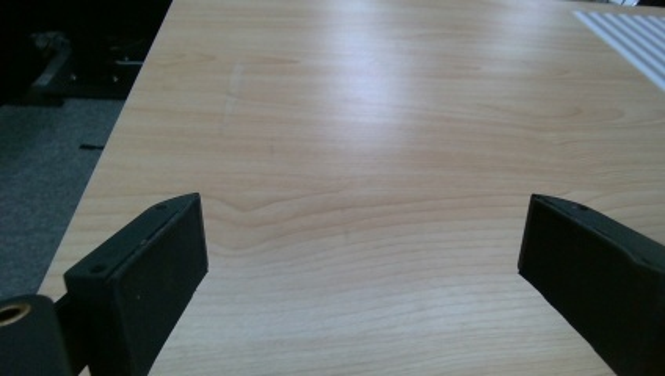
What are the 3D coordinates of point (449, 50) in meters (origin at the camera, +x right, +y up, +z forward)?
(0.118, 0.139, 0.343)

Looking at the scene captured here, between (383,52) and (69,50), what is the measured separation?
1561 millimetres

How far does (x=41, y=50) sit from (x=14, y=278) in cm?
92.4

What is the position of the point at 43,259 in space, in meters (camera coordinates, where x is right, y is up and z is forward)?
(-0.738, -0.181, 0.860)

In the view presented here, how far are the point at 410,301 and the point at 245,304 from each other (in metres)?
0.083

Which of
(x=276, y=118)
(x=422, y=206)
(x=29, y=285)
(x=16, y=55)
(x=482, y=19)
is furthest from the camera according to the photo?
(x=16, y=55)

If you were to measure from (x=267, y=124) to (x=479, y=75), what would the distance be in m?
0.208

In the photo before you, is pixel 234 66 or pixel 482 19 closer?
pixel 234 66

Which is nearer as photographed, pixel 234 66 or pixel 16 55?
pixel 234 66

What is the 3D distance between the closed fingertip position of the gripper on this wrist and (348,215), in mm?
92

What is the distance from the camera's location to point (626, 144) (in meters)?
0.278

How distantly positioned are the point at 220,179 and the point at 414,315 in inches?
5.40

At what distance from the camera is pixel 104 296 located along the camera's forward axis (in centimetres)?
5.7

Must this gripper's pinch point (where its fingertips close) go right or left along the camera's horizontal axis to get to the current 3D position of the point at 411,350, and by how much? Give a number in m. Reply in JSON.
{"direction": "right", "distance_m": 0.028}

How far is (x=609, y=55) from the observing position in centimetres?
37.7

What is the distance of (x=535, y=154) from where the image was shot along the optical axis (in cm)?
25.8

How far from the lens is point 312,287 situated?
17.5 cm

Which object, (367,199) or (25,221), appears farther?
(25,221)

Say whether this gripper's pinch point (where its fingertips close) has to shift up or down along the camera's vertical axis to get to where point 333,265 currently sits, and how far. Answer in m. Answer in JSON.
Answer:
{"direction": "down", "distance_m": 0.034}

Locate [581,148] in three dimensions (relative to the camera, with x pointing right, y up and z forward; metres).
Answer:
(0.198, 0.032, 0.269)

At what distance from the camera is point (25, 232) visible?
0.901 m

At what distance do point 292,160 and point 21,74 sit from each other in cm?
152.9

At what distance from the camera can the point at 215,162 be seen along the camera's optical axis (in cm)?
21.9

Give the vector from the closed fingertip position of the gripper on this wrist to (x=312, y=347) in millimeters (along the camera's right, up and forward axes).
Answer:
(-19, -66, 44)

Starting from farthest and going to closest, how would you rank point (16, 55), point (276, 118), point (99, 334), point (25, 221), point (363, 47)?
point (16, 55) > point (25, 221) > point (363, 47) > point (276, 118) > point (99, 334)

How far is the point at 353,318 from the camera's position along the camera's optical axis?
16.8cm

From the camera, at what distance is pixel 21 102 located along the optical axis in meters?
1.194
